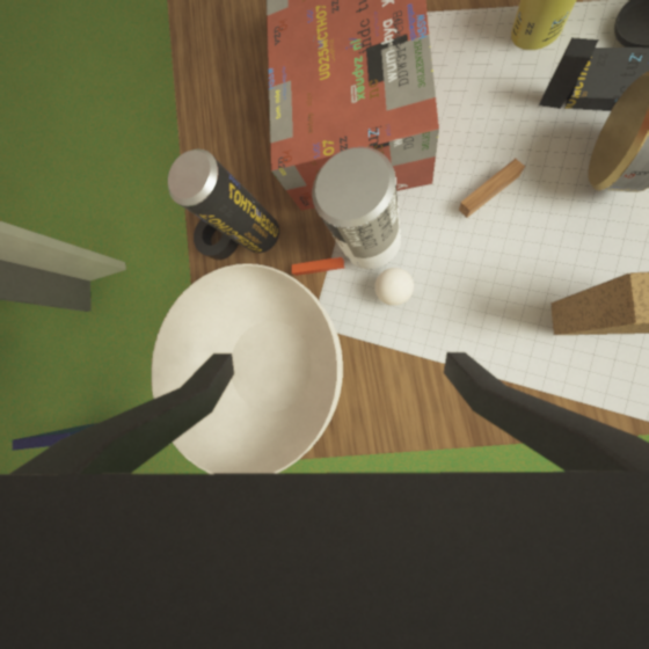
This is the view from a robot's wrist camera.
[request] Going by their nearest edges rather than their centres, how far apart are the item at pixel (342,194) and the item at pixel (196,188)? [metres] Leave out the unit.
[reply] 0.086
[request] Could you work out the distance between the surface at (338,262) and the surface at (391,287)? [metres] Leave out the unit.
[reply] 0.077
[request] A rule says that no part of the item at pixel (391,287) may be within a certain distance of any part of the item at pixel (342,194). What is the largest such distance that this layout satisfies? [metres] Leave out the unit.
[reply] 0.011
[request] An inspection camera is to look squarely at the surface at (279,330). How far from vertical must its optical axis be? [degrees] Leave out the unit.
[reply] 0
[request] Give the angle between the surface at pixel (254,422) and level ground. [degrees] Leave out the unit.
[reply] 31
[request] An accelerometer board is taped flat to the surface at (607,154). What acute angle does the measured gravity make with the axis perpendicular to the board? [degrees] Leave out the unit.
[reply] 90
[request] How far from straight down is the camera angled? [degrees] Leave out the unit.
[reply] 18
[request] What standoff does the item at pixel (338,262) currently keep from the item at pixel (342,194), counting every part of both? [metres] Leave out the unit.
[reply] 0.005
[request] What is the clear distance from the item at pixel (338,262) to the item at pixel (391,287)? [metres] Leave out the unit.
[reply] 0.046
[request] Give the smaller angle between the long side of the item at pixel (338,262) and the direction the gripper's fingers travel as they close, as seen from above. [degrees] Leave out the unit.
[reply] 3
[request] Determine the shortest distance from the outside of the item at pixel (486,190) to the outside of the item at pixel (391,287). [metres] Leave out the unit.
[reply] 0.087
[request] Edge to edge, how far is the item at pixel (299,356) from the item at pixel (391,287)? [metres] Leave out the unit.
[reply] 0.057
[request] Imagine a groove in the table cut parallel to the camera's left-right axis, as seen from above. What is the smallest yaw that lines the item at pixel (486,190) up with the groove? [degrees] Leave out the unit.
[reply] 37
